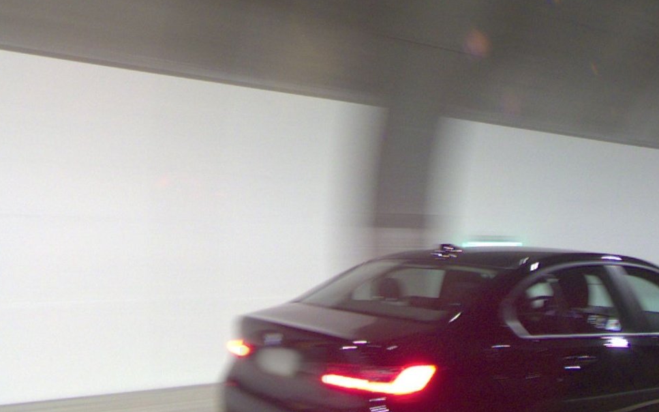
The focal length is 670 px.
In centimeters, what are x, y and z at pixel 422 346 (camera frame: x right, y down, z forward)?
(43, 63, 316)

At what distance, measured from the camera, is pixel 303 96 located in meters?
7.52

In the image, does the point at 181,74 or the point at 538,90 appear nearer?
the point at 181,74

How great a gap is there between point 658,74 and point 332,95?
5.86 metres

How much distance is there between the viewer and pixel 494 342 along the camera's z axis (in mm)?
3224

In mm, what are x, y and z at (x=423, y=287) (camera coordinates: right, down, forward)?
(457, 388, 3360)

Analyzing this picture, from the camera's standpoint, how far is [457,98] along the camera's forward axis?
28.9 feet

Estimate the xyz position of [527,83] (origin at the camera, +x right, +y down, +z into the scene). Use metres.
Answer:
(2.62, -1.55, 9.41)

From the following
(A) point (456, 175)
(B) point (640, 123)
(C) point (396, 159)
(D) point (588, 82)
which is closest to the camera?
(C) point (396, 159)

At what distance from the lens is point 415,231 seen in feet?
29.0

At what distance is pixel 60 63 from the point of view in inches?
234

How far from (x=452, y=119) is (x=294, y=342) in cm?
650

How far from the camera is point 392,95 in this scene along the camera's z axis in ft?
26.9

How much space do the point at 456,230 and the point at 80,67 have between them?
17.5 feet

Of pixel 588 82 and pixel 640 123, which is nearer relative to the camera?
pixel 588 82

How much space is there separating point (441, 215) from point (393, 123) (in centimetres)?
146

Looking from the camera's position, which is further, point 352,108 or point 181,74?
point 352,108

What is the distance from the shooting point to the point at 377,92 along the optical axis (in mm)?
8118

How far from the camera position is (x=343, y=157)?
8.02 metres

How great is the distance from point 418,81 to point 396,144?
774 mm

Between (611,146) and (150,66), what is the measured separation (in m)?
7.58

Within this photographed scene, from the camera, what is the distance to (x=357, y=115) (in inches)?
317

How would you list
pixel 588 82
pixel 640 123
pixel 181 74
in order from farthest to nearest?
pixel 640 123
pixel 588 82
pixel 181 74
